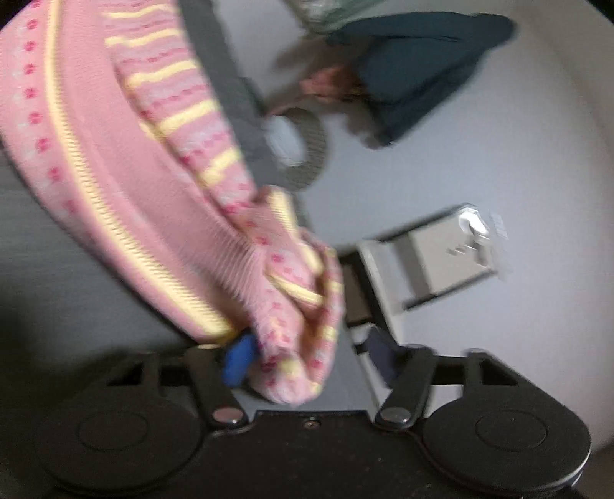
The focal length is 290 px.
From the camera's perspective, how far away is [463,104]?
1.211 metres

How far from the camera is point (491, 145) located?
1.205 meters

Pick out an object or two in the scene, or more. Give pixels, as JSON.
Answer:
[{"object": "sweater", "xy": [127, 184]}]

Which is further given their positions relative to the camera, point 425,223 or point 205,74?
point 425,223

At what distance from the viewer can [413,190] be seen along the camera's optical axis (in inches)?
55.50

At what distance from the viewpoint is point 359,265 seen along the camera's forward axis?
41.97 inches

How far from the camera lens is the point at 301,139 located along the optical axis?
5.079 ft

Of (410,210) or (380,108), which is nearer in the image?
(380,108)

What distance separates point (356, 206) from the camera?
60.24 inches

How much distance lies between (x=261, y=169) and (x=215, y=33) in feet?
1.097

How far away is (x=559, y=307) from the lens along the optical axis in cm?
117.6

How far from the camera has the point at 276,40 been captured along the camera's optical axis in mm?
1032

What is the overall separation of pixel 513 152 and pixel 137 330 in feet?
5.509

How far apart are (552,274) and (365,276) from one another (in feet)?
3.679

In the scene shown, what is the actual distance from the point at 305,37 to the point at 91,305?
147.3 cm

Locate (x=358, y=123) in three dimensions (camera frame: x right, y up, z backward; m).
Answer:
(0.258, 0.805, -1.444)

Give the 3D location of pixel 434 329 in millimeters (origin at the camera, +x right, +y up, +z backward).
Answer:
(672, -341, -1469)

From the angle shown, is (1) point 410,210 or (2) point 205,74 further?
(1) point 410,210
